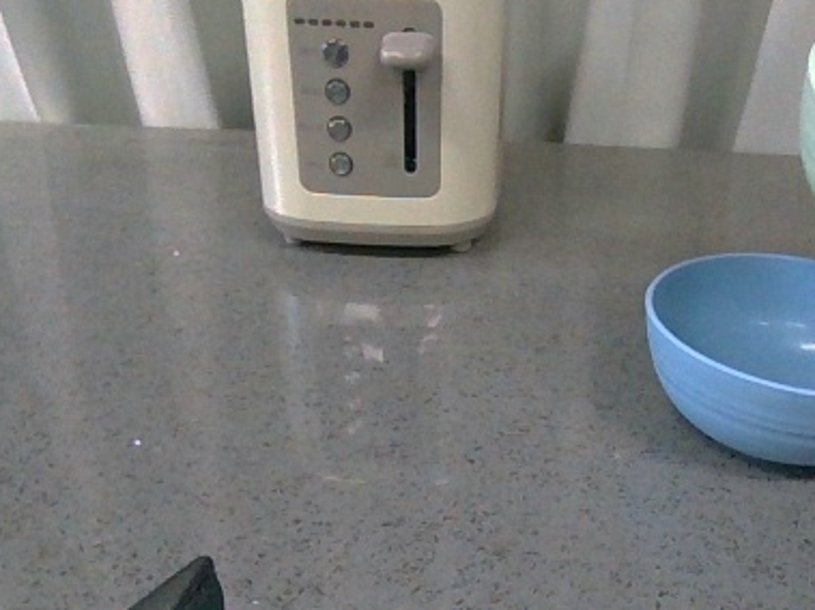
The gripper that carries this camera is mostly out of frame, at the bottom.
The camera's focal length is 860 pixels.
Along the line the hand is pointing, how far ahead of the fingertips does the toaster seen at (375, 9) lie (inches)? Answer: 17.1 in.
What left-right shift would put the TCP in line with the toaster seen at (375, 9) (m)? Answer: Left by 0.072 m.
